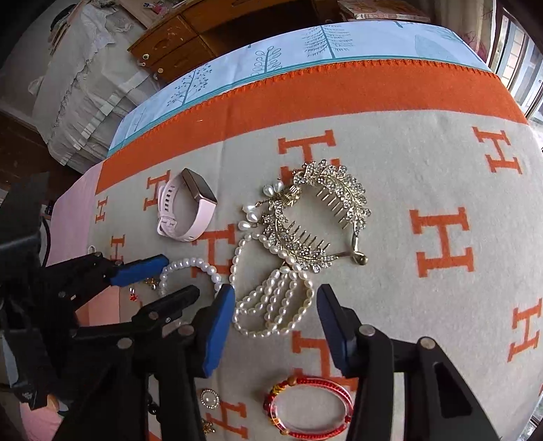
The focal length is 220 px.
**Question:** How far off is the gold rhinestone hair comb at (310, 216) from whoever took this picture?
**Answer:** I'd estimate 14.5 centimeters.

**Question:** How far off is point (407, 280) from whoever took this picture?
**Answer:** I'd estimate 11.0 centimeters.

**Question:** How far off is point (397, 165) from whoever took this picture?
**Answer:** I'd estimate 12.9 centimeters.

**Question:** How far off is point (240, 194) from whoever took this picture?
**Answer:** I'd estimate 17.1 centimeters.

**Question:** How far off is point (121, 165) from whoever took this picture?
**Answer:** I'd estimate 28.7 centimeters.

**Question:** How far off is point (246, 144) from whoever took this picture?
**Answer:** I'd estimate 18.4 centimeters.

